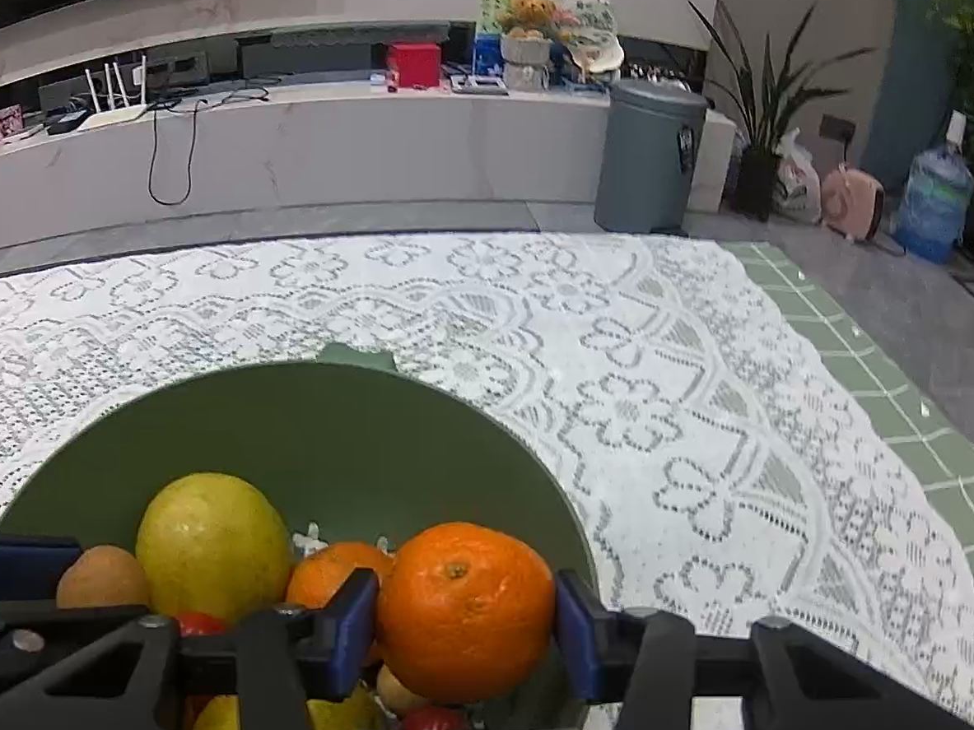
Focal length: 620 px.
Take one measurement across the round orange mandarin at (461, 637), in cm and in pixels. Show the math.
Physical span ≈ 3.9 cm
Edges: (453, 703), (477, 525)
Span in the image = √((477 - 453)² + (703 - 525)²) = 180 px
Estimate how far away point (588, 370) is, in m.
0.373
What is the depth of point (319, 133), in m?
1.432
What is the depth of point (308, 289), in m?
0.433
